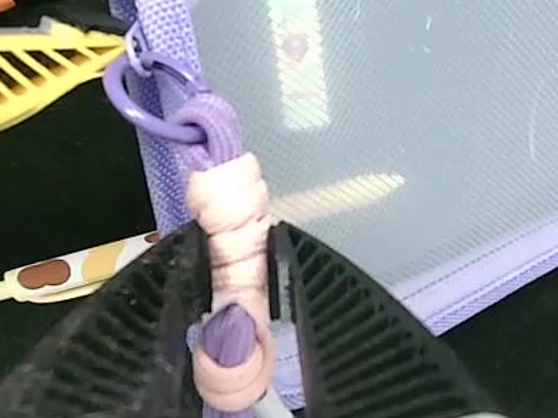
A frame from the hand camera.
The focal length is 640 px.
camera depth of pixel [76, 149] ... 0.208 meters
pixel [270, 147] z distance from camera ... 0.200 meters
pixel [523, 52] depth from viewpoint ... 0.221 meters
